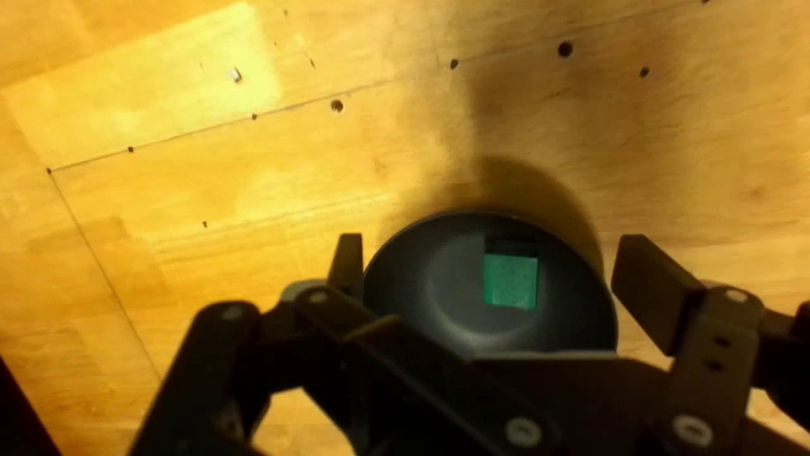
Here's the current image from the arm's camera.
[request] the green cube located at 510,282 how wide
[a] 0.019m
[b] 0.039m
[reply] b
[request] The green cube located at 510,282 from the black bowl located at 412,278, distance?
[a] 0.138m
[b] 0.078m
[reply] b
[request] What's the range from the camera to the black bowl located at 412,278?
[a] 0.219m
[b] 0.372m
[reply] b
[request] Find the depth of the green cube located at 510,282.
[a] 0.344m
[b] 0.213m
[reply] a
